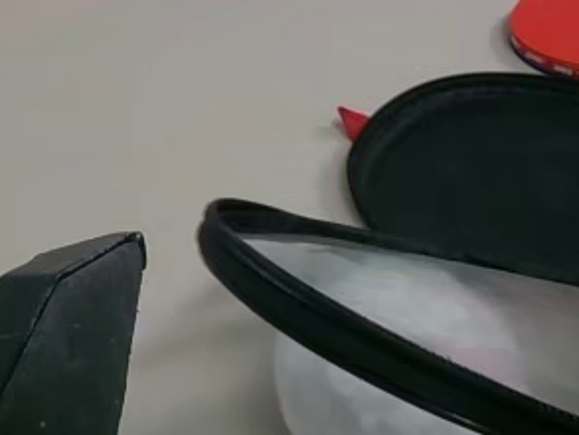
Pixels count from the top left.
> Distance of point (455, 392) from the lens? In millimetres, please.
135
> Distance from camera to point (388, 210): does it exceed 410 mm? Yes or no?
No.
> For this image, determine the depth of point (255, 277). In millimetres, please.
149
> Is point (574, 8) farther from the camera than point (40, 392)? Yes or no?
Yes.
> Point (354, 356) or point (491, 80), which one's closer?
point (354, 356)
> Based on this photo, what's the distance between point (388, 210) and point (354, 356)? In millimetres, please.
191
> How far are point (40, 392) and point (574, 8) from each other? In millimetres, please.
445
